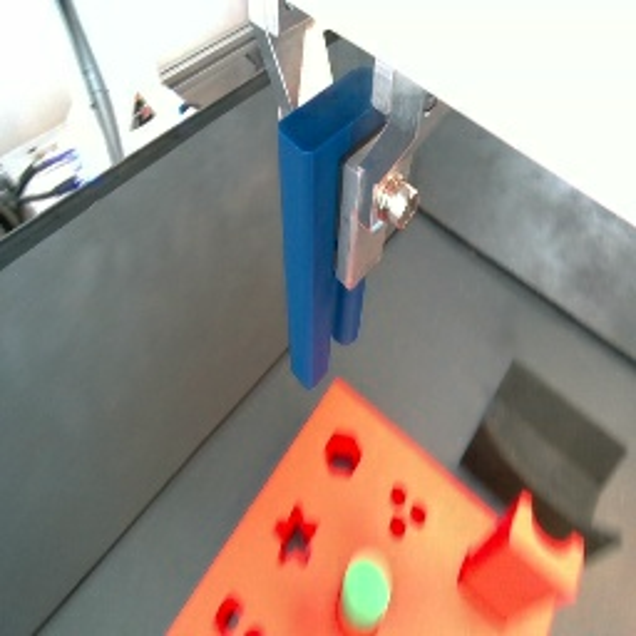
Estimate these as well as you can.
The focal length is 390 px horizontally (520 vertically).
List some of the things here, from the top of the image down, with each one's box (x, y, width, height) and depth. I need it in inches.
dark gray curved block: [462, 363, 164, 193], 16.4 in
red board with holes: [169, 380, 412, 256], 13.8 in
red plastic block: [460, 492, 124, 127], 9.6 in

